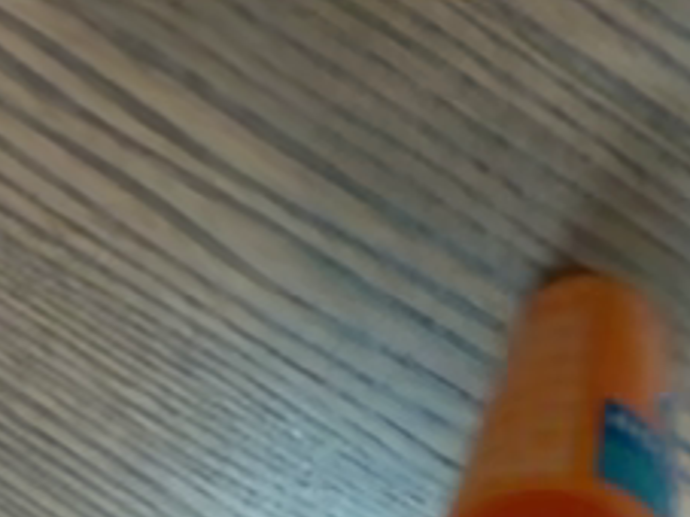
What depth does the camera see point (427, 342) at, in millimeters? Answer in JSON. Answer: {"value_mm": 174}
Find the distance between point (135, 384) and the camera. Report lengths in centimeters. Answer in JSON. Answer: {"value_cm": 19.4}
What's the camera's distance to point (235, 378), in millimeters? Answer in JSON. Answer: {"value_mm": 188}
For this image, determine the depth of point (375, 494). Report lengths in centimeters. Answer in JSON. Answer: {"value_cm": 18.6}
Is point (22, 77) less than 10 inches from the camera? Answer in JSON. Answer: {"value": true}
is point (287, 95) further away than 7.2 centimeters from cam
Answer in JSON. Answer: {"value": true}
